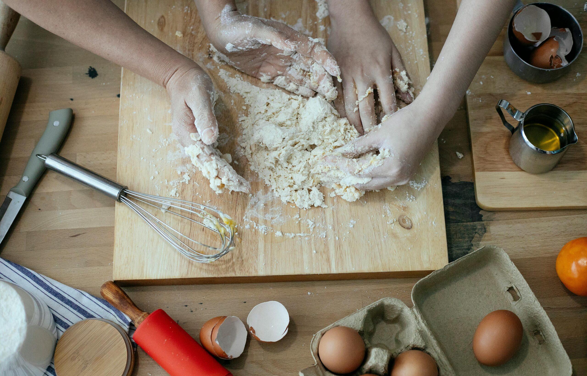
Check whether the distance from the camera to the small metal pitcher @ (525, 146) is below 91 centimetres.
yes
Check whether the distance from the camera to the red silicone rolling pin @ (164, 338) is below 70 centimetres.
yes
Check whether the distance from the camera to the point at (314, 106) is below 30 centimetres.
no
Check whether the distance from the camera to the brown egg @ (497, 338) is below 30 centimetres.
no
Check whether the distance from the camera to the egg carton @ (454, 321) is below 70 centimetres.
yes
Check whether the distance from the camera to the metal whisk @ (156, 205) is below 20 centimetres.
no
